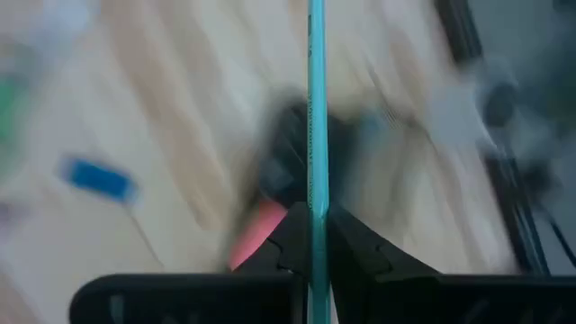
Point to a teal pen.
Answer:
(316, 135)

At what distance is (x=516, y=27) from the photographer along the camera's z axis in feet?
1.412

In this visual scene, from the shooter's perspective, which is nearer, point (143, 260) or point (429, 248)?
point (143, 260)

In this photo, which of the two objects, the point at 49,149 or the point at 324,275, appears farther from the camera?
the point at 49,149

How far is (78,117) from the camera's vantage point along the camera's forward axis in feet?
0.781

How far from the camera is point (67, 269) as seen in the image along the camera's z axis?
0.234 meters

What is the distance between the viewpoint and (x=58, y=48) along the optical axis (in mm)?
233

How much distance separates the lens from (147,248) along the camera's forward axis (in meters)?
0.257

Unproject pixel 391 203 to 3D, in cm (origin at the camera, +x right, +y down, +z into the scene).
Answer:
(12.8, 5.0, 36.7)

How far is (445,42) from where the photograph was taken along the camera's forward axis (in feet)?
1.327

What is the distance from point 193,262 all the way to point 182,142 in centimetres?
11.2

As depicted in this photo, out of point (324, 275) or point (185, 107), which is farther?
point (185, 107)

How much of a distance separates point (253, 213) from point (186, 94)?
0.132 meters

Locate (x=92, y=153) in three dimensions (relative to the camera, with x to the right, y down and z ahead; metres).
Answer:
(-0.164, -0.009, 0.242)

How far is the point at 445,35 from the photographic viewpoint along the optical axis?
15.90 inches

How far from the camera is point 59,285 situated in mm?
232

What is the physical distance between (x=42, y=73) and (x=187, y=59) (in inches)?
4.41

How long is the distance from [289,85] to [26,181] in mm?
242
